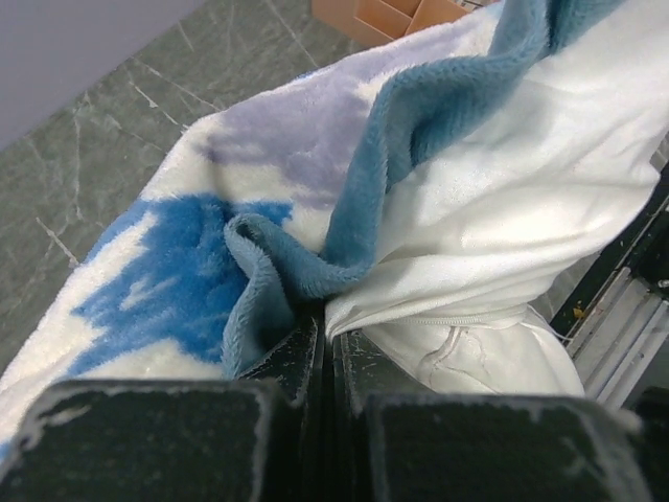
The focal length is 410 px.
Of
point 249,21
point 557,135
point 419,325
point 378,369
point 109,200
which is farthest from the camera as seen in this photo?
point 249,21

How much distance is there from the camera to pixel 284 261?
124mm

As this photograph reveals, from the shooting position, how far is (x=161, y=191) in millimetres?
130

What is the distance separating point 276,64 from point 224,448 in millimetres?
670

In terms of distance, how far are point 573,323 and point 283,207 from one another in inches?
20.45

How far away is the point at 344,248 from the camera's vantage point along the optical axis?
12.2cm

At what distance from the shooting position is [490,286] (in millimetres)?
131

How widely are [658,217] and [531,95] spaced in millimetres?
595

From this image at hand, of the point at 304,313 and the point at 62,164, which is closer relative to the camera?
the point at 304,313

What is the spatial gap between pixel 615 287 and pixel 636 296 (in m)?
0.028

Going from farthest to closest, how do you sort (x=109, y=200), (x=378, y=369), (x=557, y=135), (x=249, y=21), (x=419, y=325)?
(x=249, y=21)
(x=109, y=200)
(x=419, y=325)
(x=557, y=135)
(x=378, y=369)

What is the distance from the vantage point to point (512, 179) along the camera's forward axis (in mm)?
122

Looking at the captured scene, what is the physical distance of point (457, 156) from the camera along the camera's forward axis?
125 millimetres

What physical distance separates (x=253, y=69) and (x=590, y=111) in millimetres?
587

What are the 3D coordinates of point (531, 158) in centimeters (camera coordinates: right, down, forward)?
(5.9, -2.8, 12.0)

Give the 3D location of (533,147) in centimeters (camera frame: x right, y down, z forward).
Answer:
(6.0, -3.1, 12.1)

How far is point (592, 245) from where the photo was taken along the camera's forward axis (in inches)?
5.03

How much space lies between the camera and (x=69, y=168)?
55.8 centimetres

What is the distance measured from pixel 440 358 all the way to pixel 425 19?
0.584m

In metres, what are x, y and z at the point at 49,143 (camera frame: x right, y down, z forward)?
(-0.399, -0.155, 0.569)

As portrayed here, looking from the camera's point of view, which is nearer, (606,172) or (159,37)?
(606,172)

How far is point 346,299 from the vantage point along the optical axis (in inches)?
4.80

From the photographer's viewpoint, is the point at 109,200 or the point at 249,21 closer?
the point at 109,200
